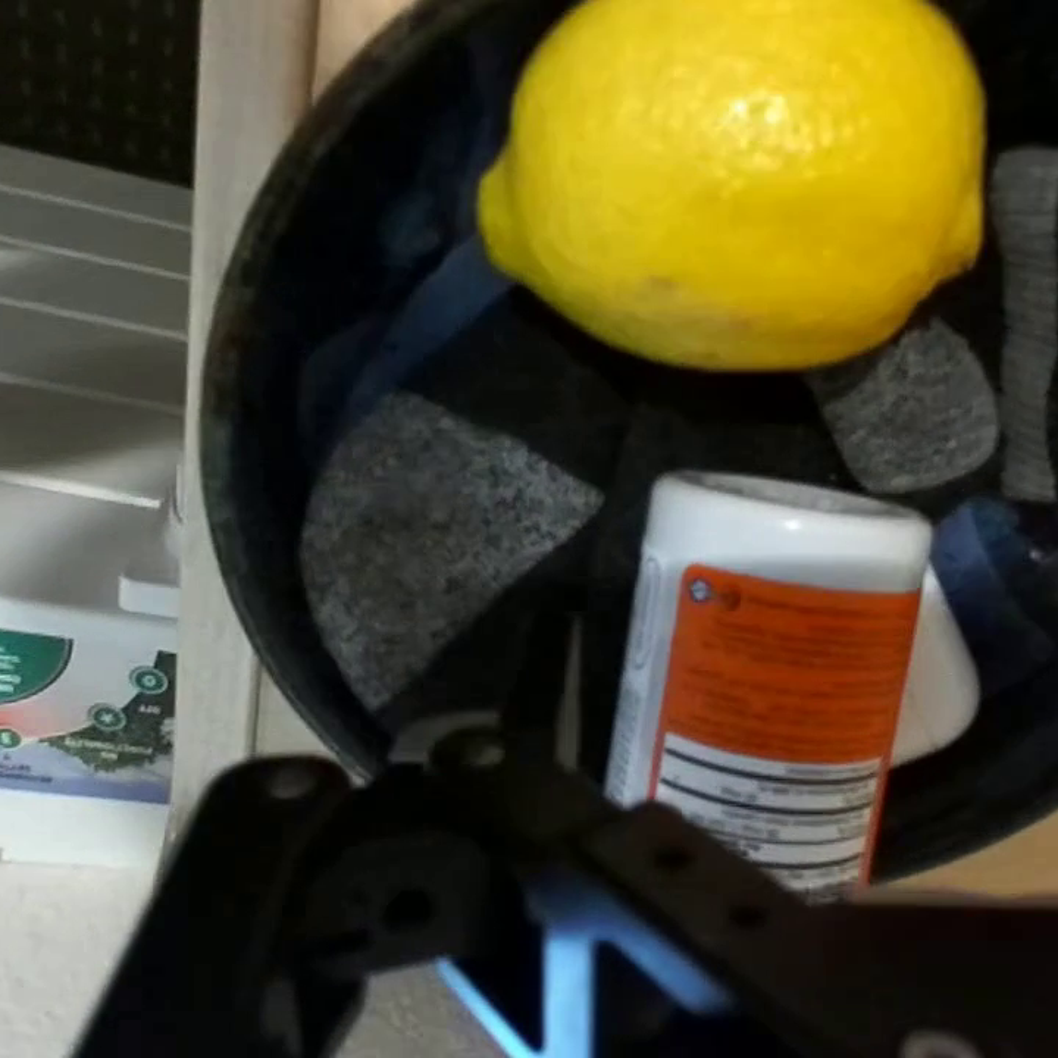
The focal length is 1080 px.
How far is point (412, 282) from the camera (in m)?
0.196
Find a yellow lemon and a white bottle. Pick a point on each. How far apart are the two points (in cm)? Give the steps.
Yellow lemon: at (750, 193), depth ≈ 14.2 cm
White bottle: at (791, 663), depth ≈ 18.9 cm
Gap across the image ≈ 6.8 cm
Depth gap = 18.9 - 14.2 = 4.7 cm
Total distance = √(gap across the image² + depth gap²) = √(6.8² + 4.7²) = 8.3 cm
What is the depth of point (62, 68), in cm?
83.6
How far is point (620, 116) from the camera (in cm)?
14.2
